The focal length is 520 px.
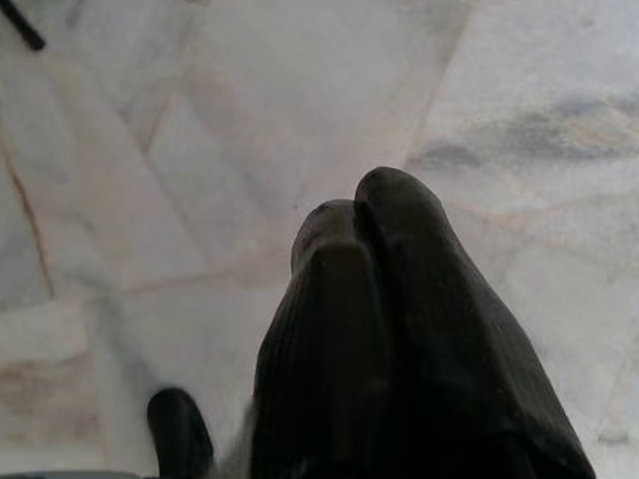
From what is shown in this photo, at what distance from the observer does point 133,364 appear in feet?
2.29

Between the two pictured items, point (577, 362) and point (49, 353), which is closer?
point (577, 362)

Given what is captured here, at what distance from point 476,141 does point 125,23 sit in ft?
1.68

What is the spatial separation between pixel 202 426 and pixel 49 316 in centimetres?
26.4

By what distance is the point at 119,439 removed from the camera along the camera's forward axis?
69.7 cm

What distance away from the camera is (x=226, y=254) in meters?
0.68

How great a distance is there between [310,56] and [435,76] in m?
0.17

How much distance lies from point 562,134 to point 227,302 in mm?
469

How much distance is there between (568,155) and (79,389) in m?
0.70

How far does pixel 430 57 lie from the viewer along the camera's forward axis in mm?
662

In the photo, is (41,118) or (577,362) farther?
(41,118)

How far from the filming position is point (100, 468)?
2.294 feet

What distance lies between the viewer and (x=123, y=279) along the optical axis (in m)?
0.71

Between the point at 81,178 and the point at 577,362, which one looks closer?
the point at 577,362

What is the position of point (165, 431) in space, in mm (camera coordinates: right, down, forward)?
(-189, 237, 650)

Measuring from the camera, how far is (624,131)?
2.051ft

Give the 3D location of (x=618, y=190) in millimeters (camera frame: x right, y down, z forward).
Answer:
(360, -59, 623)

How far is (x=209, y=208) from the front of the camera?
692 millimetres

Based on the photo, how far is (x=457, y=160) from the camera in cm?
65.2

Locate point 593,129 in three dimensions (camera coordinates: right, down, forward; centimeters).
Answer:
(33.4, -13.4, 63.0)

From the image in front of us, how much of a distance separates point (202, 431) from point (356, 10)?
58.0cm
